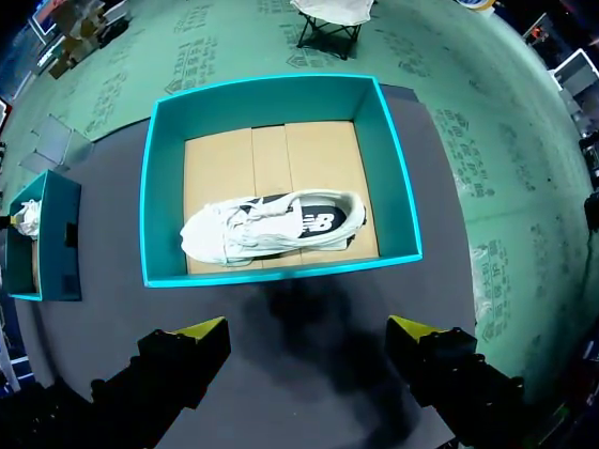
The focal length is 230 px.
The physical width of the white shoe comes out to 7.4 cm.
Seen from the camera, the white shoe lies at a depth of 29.3 cm.
